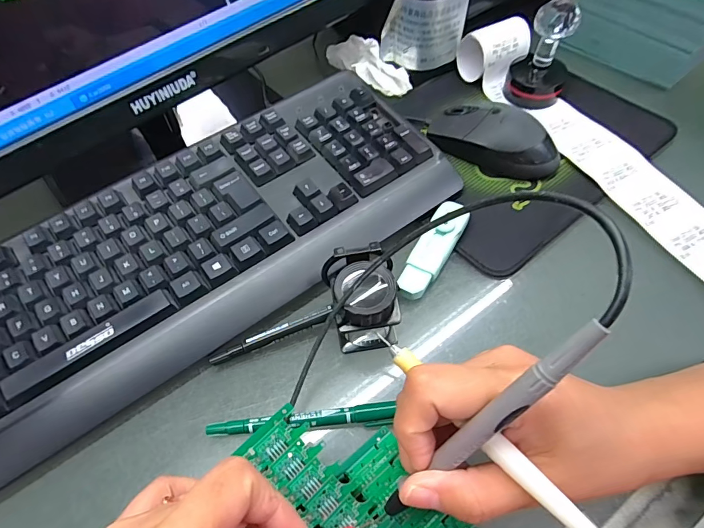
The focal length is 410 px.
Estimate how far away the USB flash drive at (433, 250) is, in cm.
30.8
